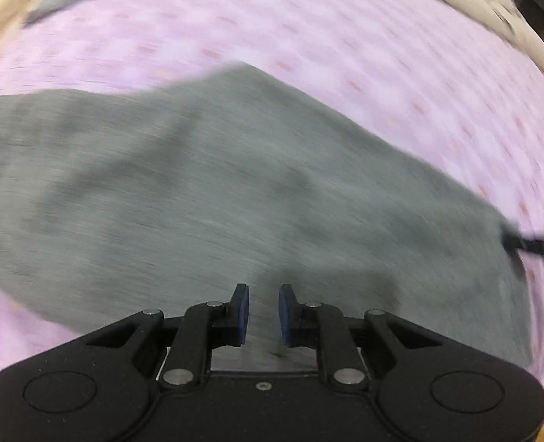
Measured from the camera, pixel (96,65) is 21.7 centimeters away.
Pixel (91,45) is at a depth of 22.9 centimeters.
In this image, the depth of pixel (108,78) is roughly 21.1 centimeters.
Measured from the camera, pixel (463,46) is 32.8 centimeters away.
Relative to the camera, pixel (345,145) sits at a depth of 19.8 centimeters.
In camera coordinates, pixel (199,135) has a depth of 17.7 centimeters.
